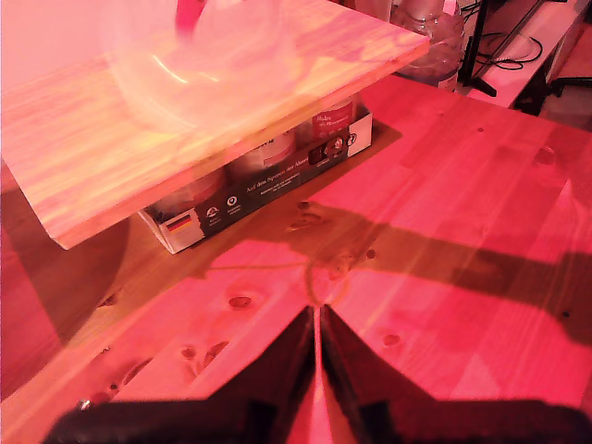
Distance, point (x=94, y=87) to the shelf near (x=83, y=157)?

134 millimeters

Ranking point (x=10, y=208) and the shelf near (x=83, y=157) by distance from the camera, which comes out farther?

Point (x=10, y=208)

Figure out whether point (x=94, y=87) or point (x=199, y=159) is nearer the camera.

Point (x=199, y=159)

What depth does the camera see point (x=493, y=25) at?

1503 millimeters

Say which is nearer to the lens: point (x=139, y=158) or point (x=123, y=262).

Point (x=139, y=158)

